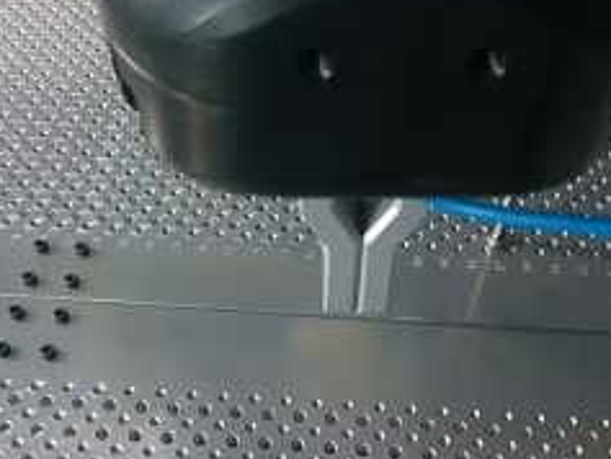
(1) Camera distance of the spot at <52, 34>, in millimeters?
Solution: 757 mm
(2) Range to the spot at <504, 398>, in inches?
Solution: 19.7 in
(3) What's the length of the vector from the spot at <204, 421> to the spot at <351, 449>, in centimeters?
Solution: 9.3 cm
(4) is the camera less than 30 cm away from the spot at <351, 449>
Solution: No
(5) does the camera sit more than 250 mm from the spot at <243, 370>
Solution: Yes
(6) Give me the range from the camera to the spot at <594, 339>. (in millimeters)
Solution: 534 mm
